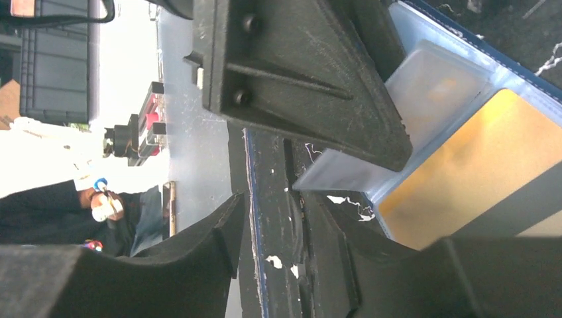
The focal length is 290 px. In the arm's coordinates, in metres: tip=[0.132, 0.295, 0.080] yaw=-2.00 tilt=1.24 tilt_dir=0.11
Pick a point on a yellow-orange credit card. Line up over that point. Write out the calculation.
Yellow-orange credit card: at (502, 149)
Where the gripper would land: (365, 195)
Gap right in the image ≈ 0.078 m
Gap up in the image ≈ 0.021 m
Image right, in the arm's axes = (cos(yaw), sin(yaw)) = (cos(-2.00), sin(-2.00)) = (-0.416, -0.909)
Image up, in the arm's axes = (-sin(yaw), cos(yaw)) = (0.909, -0.416)
Move = gap right · image right + gap up · image up = 0.078 · (-0.416, -0.909) + 0.021 · (0.909, -0.416) = (-0.013, -0.080) m
Goal = tip + move = (0.132, 0.295) + (-0.013, -0.080) = (0.119, 0.215) m
Length of the move = √((-0.013)² + (-0.080)²) = 0.081 m
Lined up to begin with (within 0.02 m)? 0.081 ≥ 0.02, so no
